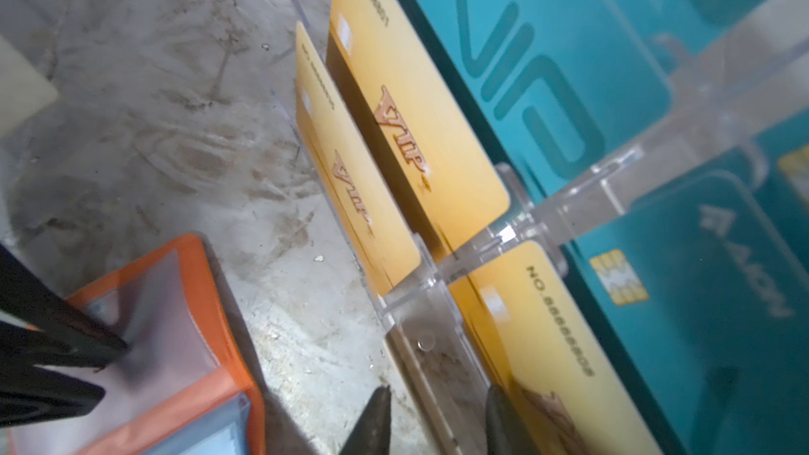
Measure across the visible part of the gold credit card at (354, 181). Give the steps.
Physical size ~ 8.5 cm
Endpoints: (296, 53), (400, 281)
Apparent size = sqrt((400 - 296)**2 + (281 - 53)**2) = 251 px
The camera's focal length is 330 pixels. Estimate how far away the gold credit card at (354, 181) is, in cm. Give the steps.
Depth = focal length * physical size / apparent size = 330 * 8.5 / 251 = 11.2 cm
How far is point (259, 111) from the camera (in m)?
0.157
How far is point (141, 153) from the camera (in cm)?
15.8
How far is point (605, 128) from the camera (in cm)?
6.0
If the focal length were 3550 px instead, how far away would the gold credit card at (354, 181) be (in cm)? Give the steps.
Depth = focal length * physical size / apparent size = 3550 * 8.5 / 251 = 120.2 cm
